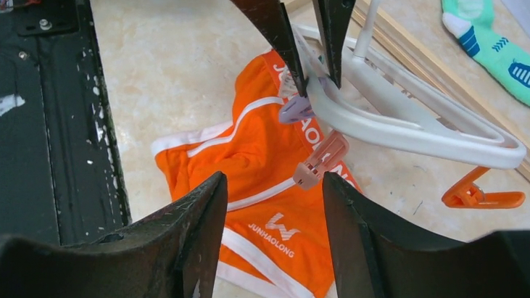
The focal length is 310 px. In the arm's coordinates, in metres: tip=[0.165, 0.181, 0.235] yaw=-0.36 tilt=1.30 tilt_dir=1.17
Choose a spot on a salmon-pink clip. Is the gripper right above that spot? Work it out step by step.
Salmon-pink clip: pixel (328, 154)
Going straight down, the gripper lands at: (245, 236)
Error right in the image ~ 0.039 m
Error up in the image ~ 0.029 m
Image right, in the arm's axes = (cos(yaw), sin(yaw)) = (cos(-0.36), sin(-0.36)) = (0.936, -0.352)
Image up, in the arm's axes = (-sin(yaw), cos(yaw)) = (0.352, 0.936)
Move = error right * image right + error up * image up = 0.039 * (0.936, -0.352) + 0.029 * (0.352, 0.936) = (0.047, 0.013) m
New position = tip + move = (0.165, 0.181) + (0.047, 0.013) = (0.212, 0.194) m
Length of the move = sqrt(0.047**2 + 0.013**2) = 0.049 m
Lined up (within 0.02 m)? 0.049 >= 0.02, so no
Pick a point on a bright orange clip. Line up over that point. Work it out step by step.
Bright orange clip: pixel (465, 196)
Going straight down, the gripper lands at: (245, 236)
Error right in the image ~ 0.141 m
Error up in the image ~ 0.009 m
Image right, in the arm's axes = (cos(yaw), sin(yaw)) = (cos(-0.36), sin(-0.36)) = (0.936, -0.352)
Image up, in the arm's axes = (-sin(yaw), cos(yaw)) = (0.352, 0.936)
Move = error right * image right + error up * image up = 0.141 * (0.936, -0.352) + 0.009 * (0.352, 0.936) = (0.135, -0.041) m
New position = tip + move = (0.165, 0.181) + (0.135, -0.041) = (0.300, 0.140) m
Length of the move = sqrt(0.135**2 + (-0.041)**2) = 0.141 m
Lined up before the move (within 0.02 m)? 0.141 >= 0.02, so no
